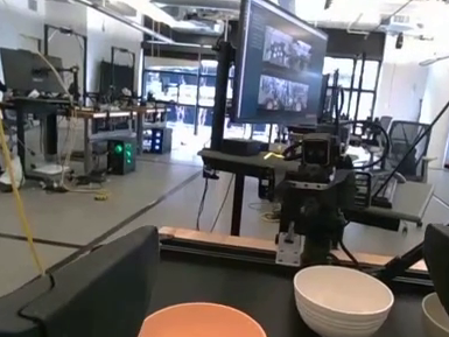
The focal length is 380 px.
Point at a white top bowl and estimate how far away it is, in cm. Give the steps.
Pixel: (341, 289)
Endpoints: (294, 282), (393, 298)
Apparent size = √((393 − 294)² + (298 − 282)²) = 100 px
Physical size ≈ 15.0 cm
Distance = focal length × physical size / apparent size = 380 × 15.0 / 100 = 57.0 cm
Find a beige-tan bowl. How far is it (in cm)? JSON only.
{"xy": [441, 332], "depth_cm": 48.3}
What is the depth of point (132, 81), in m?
5.290
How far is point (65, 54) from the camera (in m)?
4.459
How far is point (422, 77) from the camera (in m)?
5.233
